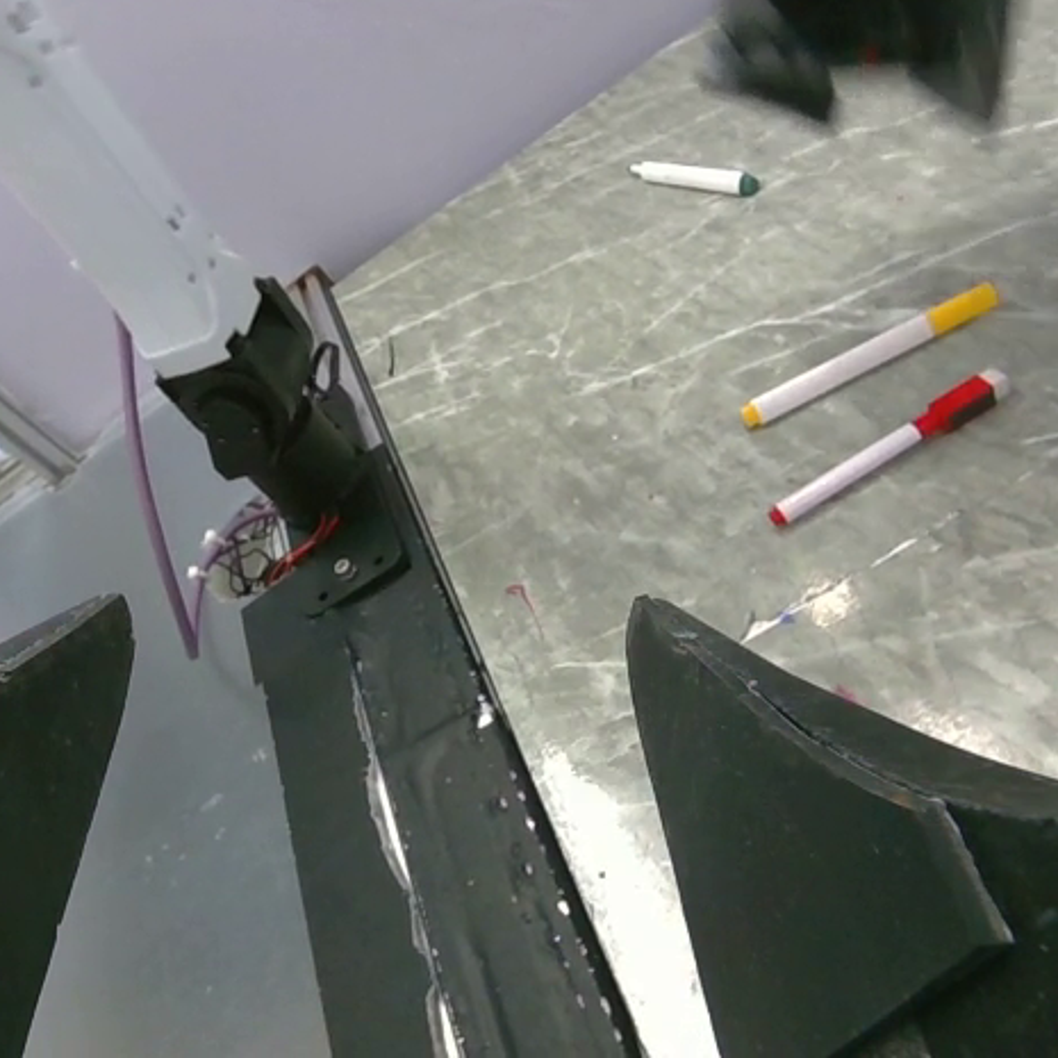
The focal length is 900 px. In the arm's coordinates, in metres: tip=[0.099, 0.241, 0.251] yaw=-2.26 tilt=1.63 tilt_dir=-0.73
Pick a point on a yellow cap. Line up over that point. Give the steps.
Yellow cap: at (947, 317)
Going straight down, the gripper lands at: (781, 986)
Error right in the picture ≈ 0.153 m
Error up in the picture ≈ 0.264 m
Picture right, in the arm's axes = (cos(yaw), sin(yaw)) = (cos(-2.26), sin(-2.26)) = (-0.636, -0.772)
Picture up, in the arm's axes = (-sin(yaw), cos(yaw)) = (0.772, -0.636)
Move = error right × picture right + error up × picture up = 0.153 × (-0.636, -0.772) + 0.264 × (0.772, -0.636) = (0.107, -0.286) m
New position = tip + move = (0.099, 0.241) + (0.107, -0.286) = (0.206, -0.045) m
Distance to move = √(0.107² + (-0.286)²) = 0.305 m
Already lined up (within 0.02 m)? 0.305 ≥ 0.02, so no
